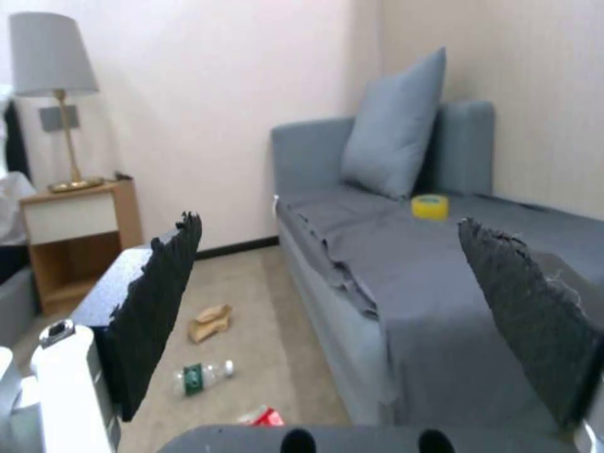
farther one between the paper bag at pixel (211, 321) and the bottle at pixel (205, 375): the paper bag
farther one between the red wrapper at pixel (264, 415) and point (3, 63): point (3, 63)
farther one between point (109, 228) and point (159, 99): point (159, 99)
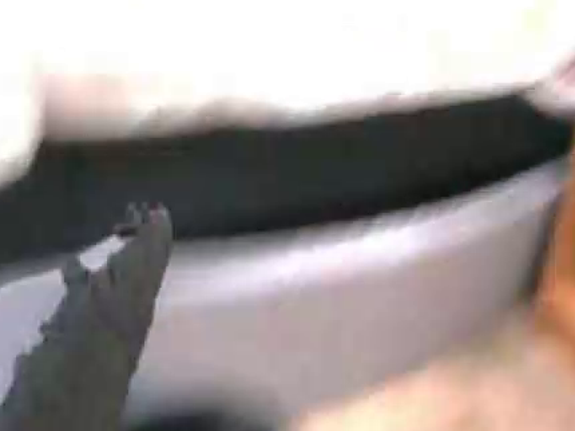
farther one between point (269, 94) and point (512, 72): point (512, 72)
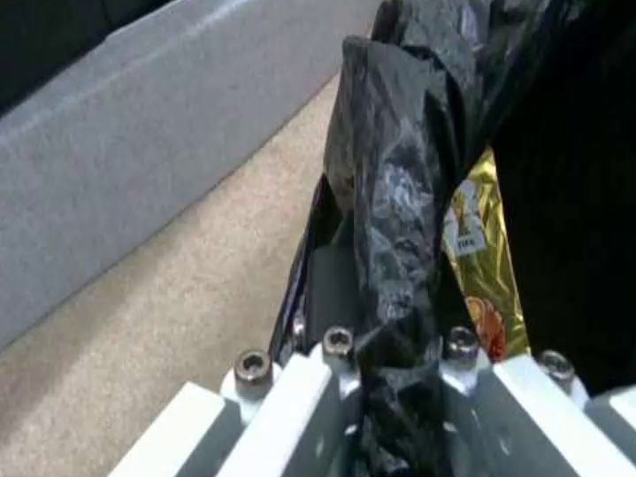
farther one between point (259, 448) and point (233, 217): point (233, 217)
